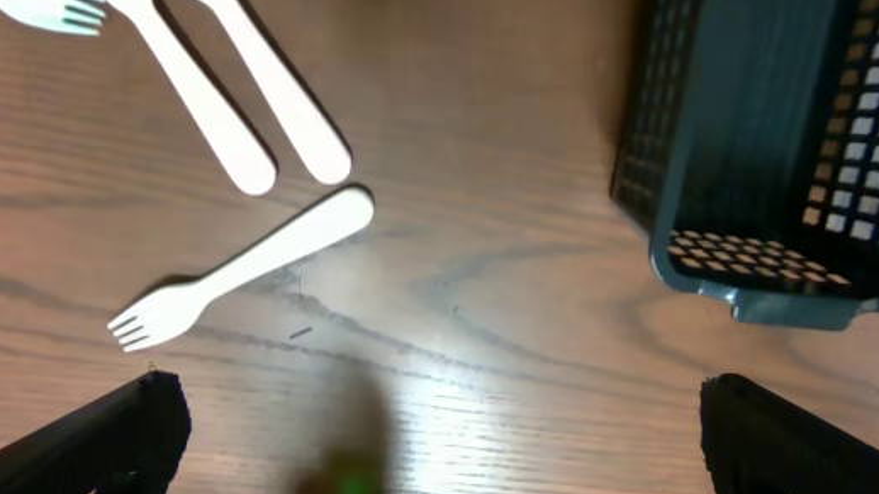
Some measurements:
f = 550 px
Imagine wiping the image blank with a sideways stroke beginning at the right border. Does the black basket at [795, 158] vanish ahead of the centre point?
yes
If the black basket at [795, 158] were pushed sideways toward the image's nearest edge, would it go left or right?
right
